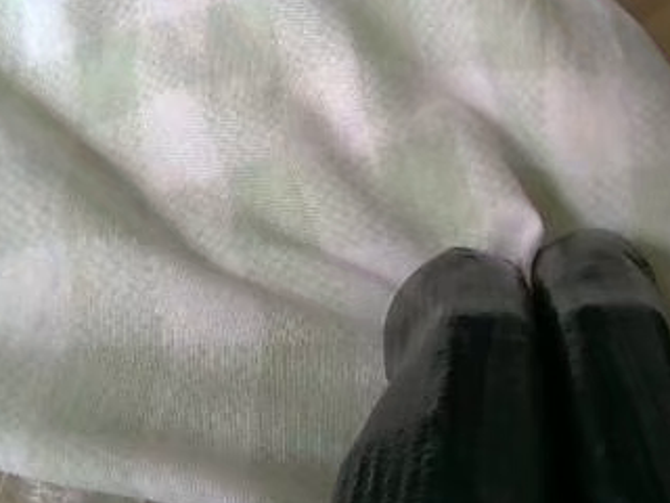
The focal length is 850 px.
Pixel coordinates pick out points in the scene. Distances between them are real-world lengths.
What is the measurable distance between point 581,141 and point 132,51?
0.205 feet

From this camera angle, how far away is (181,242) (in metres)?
0.112

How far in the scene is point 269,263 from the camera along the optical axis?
0.359ft

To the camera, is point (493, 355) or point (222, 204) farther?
point (222, 204)

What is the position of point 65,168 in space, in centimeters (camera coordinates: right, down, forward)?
(-3.5, -1.1, 11.7)

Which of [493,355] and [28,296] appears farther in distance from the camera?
[28,296]

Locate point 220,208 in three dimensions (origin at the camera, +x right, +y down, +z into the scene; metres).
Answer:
(-0.014, -0.006, 0.113)

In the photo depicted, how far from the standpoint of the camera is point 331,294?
0.352ft

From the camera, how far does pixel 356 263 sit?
0.107 m

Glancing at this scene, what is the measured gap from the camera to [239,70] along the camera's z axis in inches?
4.59

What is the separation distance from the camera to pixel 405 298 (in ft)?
0.284

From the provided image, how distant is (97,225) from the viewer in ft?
0.364

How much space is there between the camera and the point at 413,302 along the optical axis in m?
0.084

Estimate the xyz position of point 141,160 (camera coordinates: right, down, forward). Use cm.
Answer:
(-2.5, -1.2, 11.8)

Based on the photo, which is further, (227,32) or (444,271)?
(227,32)

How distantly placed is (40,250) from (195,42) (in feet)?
0.112

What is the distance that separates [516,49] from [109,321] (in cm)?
6.0

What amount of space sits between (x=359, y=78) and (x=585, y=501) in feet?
0.217

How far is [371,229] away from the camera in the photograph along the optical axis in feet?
0.350

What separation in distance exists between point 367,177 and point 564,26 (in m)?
0.033

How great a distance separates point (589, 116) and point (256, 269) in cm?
4.6
